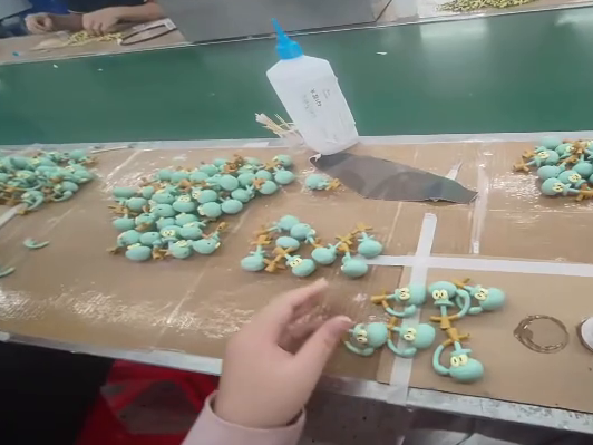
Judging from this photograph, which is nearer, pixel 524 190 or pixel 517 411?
pixel 517 411

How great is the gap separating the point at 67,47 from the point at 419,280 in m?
1.806

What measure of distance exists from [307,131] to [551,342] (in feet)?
1.407

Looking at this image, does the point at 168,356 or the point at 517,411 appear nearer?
the point at 517,411

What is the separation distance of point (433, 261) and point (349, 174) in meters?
0.212

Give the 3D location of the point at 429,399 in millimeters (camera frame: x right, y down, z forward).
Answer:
(101, 184, 258)

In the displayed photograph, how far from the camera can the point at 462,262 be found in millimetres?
319

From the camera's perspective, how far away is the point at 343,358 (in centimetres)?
31.2

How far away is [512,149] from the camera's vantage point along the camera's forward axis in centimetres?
40.0

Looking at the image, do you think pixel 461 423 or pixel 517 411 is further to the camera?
pixel 461 423

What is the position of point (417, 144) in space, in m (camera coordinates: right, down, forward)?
(0.169, -0.150, 0.481)

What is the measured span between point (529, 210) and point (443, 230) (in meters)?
0.100

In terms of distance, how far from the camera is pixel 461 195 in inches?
14.97

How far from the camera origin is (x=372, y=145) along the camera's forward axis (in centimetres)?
51.5

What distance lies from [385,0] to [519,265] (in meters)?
1.097

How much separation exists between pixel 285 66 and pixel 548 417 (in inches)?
20.53

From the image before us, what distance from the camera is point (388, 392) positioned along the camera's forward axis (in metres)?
0.275

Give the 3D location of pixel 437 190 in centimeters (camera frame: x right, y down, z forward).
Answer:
(16.5, -5.3, 39.8)

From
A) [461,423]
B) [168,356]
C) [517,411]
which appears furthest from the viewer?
[168,356]

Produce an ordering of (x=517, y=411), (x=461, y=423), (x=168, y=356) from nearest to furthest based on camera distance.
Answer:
1. (x=517, y=411)
2. (x=461, y=423)
3. (x=168, y=356)

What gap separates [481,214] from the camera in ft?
1.160

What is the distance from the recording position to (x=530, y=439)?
0.284m

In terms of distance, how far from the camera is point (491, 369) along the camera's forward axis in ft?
0.811
